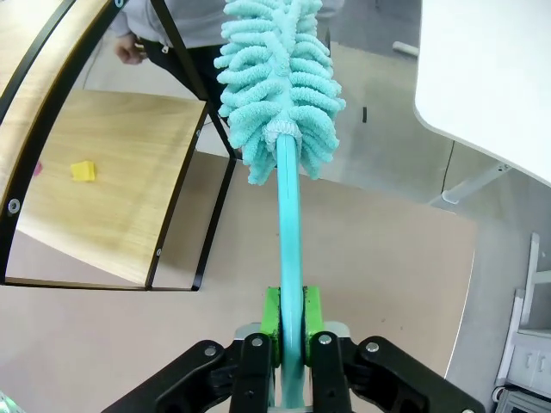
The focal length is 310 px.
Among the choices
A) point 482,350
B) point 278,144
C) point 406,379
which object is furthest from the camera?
point 482,350

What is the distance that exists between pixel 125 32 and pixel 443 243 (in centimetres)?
76.4

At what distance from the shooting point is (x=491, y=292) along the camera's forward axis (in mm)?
1173

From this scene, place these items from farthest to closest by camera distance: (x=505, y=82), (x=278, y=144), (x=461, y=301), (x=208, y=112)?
(x=505, y=82), (x=461, y=301), (x=208, y=112), (x=278, y=144)

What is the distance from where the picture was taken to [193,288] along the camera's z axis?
427mm

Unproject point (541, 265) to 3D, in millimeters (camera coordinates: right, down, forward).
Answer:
(1399, 273, 1176)

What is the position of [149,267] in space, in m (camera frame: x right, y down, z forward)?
(-0.118, 0.051, 0.276)

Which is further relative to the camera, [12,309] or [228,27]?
[12,309]

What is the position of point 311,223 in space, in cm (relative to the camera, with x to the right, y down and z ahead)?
(5.2, 1.4, 44.0)

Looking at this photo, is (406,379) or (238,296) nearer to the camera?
(406,379)

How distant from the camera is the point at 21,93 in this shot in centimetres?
11.2

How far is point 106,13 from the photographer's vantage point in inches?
5.11

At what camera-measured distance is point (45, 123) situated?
11.9cm

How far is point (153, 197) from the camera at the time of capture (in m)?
0.29

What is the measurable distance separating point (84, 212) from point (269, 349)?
0.29 m

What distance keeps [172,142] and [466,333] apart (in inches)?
55.92

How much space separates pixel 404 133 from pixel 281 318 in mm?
1457

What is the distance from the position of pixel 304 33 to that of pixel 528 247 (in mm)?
1679

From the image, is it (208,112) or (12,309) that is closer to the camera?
(208,112)

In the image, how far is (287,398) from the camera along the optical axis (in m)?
0.12

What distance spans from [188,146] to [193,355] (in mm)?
241

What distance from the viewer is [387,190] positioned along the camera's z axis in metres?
1.32

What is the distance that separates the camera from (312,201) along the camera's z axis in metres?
0.45
